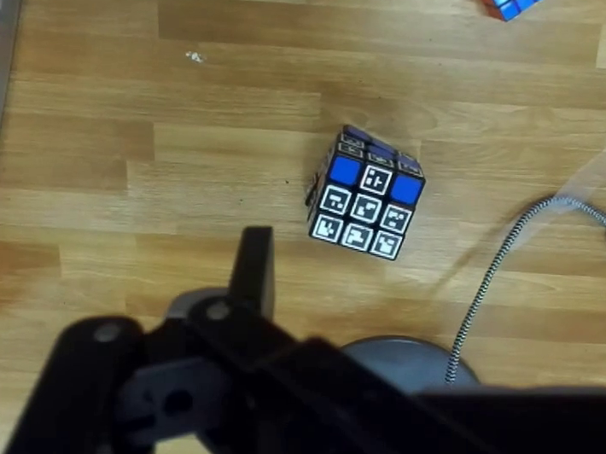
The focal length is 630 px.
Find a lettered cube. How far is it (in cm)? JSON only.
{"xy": [369, 178], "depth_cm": 36.5}
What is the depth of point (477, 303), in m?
0.426
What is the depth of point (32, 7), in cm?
39.2
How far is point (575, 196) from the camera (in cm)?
42.9
